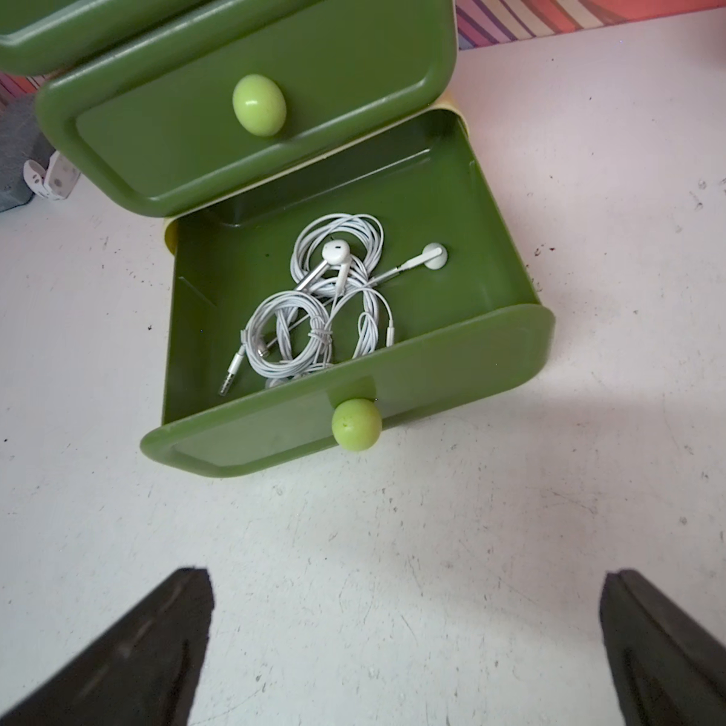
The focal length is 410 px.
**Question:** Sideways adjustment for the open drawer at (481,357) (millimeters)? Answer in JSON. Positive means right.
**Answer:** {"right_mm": 29}

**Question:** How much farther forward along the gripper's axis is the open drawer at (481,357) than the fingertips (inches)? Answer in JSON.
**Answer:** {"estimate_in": 4.0}

